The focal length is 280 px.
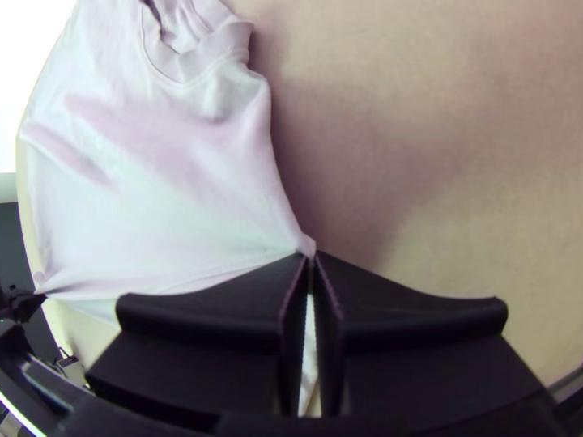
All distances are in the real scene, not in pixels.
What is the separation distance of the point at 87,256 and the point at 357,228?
0.248 m

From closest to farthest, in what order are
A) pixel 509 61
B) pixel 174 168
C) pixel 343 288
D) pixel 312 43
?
pixel 343 288, pixel 509 61, pixel 312 43, pixel 174 168

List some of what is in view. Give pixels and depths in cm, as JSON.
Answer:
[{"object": "t-shirt", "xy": [158, 194], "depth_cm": 15.9}]

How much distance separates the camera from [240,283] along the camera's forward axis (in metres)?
0.068

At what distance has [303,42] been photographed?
0.126 m

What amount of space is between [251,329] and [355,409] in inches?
0.75

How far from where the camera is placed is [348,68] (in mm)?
120

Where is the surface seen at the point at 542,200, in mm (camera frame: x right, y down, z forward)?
(118, -4, 91)

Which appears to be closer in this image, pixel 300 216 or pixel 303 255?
pixel 303 255

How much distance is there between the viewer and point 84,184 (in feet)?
0.645

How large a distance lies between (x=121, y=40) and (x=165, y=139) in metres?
0.115

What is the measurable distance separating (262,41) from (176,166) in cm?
8.7

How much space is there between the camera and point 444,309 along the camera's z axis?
0.135ft

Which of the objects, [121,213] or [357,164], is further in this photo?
[121,213]

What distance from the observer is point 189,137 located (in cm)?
14.5

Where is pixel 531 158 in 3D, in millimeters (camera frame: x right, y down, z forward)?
(111, -24, 91)

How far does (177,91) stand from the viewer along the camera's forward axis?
145mm

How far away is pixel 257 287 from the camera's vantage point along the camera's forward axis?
0.065m
